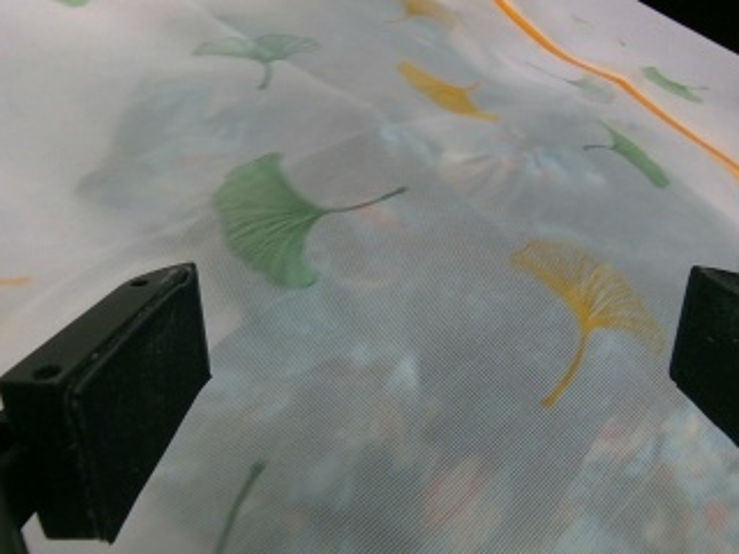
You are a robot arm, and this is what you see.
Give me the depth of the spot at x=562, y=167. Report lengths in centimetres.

25.7 centimetres

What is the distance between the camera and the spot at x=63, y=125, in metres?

0.213 metres

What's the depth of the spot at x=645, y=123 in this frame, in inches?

13.0 inches

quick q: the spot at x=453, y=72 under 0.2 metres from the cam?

nope

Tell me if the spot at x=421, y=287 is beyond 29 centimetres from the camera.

nope

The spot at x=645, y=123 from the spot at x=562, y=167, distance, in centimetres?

12.3 centimetres

